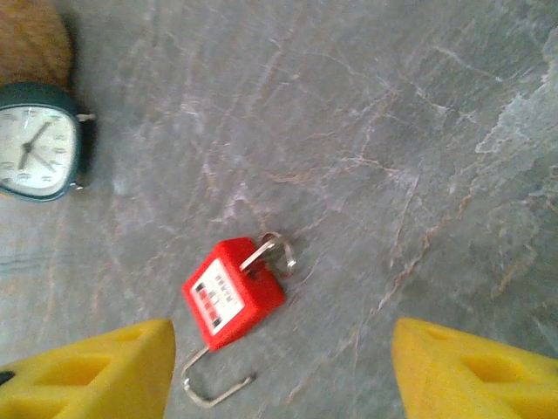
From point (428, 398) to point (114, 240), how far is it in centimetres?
26.2

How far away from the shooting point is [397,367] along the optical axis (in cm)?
9.1

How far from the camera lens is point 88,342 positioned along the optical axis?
7.7 centimetres

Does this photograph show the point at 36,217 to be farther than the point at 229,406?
Yes

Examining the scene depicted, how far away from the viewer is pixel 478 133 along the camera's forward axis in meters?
0.11

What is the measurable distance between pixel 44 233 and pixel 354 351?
383 mm

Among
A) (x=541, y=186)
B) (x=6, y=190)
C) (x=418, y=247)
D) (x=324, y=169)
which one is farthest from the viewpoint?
(x=6, y=190)

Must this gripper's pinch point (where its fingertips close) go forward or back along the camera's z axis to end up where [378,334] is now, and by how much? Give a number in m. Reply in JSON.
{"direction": "forward", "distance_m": 0.042}

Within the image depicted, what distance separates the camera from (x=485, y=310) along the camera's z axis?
4.40 inches

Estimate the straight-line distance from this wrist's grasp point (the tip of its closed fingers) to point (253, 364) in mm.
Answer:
101

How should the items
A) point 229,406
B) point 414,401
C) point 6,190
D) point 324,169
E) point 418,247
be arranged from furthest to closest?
point 6,190 > point 229,406 > point 324,169 > point 418,247 > point 414,401

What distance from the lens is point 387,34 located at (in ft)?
0.42

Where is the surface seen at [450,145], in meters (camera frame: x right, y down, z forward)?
(0.058, -0.021, 0.117)

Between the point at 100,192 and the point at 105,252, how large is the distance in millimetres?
51

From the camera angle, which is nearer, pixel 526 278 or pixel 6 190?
pixel 526 278

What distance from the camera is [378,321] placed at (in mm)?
136

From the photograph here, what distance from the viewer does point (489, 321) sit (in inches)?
4.38

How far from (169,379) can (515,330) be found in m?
0.11

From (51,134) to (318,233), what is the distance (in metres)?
0.24

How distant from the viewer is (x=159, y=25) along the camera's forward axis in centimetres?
22.5

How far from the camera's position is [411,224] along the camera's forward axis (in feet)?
0.41

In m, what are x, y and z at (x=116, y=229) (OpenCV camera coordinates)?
(-0.134, 0.018, 0.273)

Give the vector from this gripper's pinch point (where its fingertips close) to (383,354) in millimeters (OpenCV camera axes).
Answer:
(40, 24, 41)

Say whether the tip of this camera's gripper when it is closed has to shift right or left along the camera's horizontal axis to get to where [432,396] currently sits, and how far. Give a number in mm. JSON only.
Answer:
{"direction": "right", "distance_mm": 31}

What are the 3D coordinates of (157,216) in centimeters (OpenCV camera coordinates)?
(-8.6, 0.7, 23.4)
